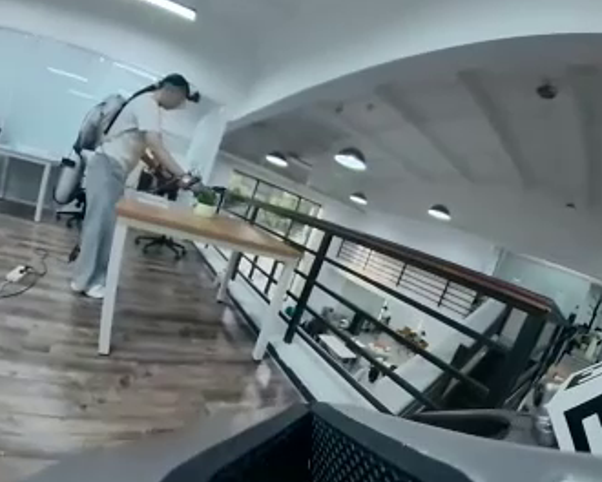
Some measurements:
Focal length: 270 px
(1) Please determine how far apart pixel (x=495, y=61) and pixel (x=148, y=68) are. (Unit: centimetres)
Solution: ~441.6 cm.
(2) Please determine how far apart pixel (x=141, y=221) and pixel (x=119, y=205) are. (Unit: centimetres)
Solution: ~14.4 cm.
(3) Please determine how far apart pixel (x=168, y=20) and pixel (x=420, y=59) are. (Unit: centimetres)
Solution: ~399.3 cm.
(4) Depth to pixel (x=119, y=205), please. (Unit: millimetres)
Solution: ~1139 mm.
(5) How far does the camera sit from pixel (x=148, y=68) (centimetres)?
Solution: ~358.1 cm.
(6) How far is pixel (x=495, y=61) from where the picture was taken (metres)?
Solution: ~1.194 m.
